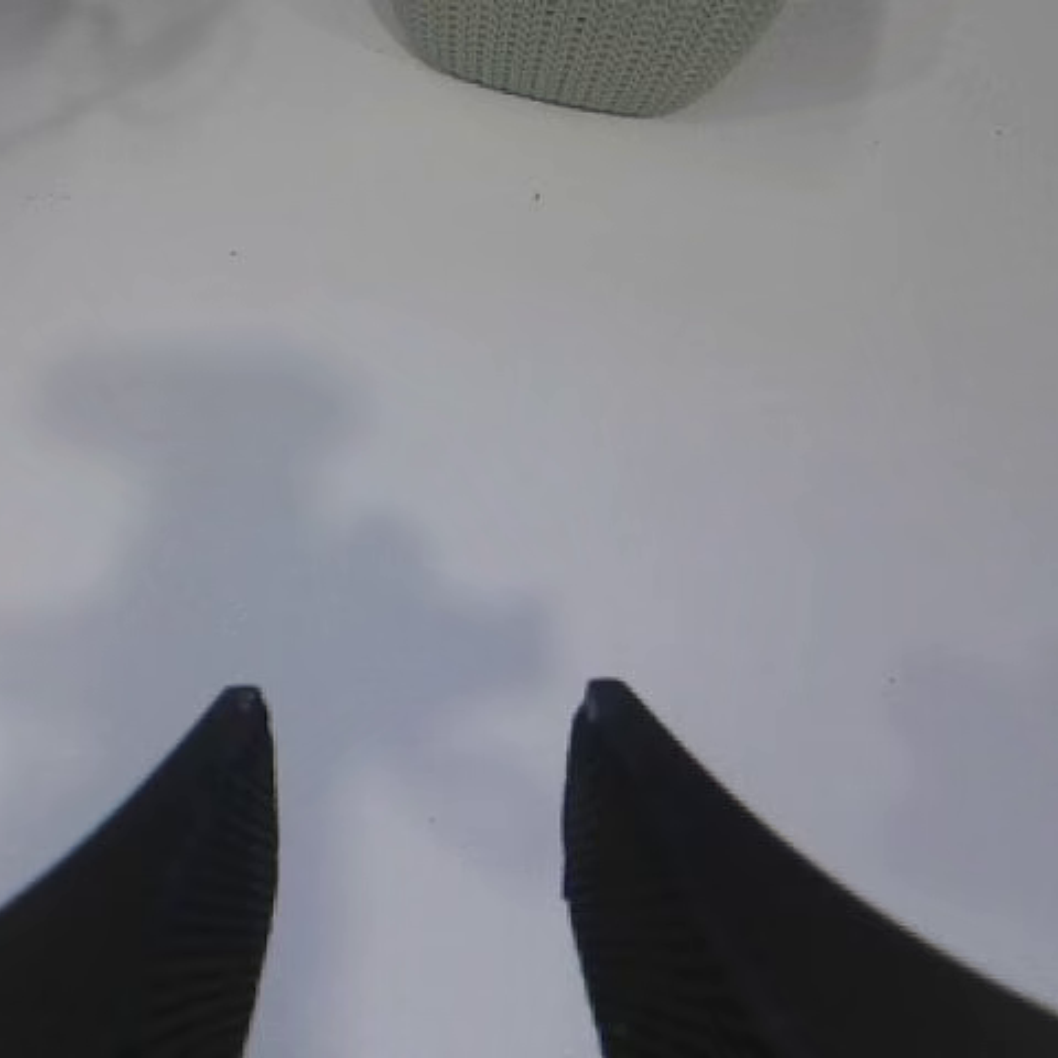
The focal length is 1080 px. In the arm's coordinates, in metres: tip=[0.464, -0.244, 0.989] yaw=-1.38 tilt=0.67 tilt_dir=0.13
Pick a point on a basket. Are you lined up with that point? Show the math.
Basket: at (616, 56)
Going straight down, the gripper lands at: (368, 742)
Offset right in the picture ≈ 0.082 m
Offset up in the picture ≈ 0.223 m
Picture right, in the arm's axes = (cos(yaw), sin(yaw)) = (cos(-1.38), sin(-1.38)) = (0.190, -0.982)
Picture up, in the arm's axes = (-sin(yaw), cos(yaw)) = (0.982, 0.190)
Move = offset right * picture right + offset up * picture up = 0.082 * (0.190, -0.982) + 0.223 * (0.982, 0.190) = (0.235, -0.038) m
Goal = tip + move = (0.464, -0.244) + (0.235, -0.038) = (0.699, -0.282) m
Distance to move = sqrt(0.235^2 + (-0.038)^2) = 0.238 m
Lined up (within 0.02 m)? 0.238 >= 0.02, so no
